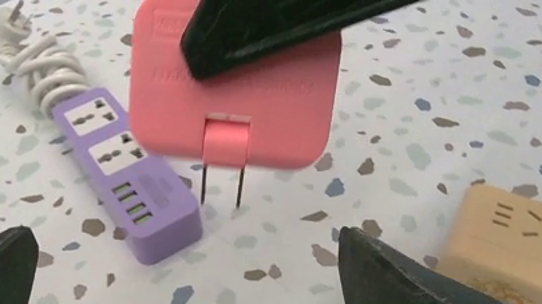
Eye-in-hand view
Query: Splitting the photo down the middle, which half would be wrong to throw away if the purple power strip is needed, left or right?
[A] left
[B] right
Result: A
Query: Suppose I rotate this shot 90° counterclockwise to make it portrait. Will the red cube adapter sit lower or higher in the frame than the purple power strip?
[A] lower
[B] higher
Result: B
Query: When handing tools across in bottom-to-top image order, which of the purple power strip or the red cube adapter passes over first?
[A] the red cube adapter
[B] the purple power strip
Result: B
